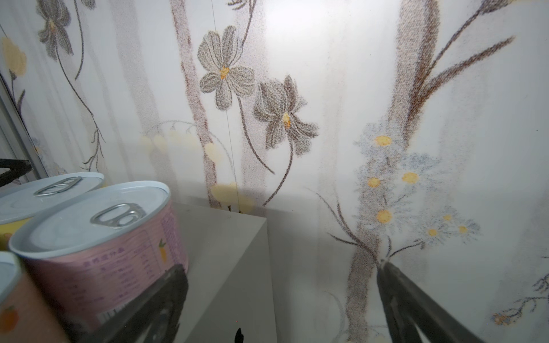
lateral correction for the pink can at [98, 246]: Left
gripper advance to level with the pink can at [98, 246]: 0.8 cm
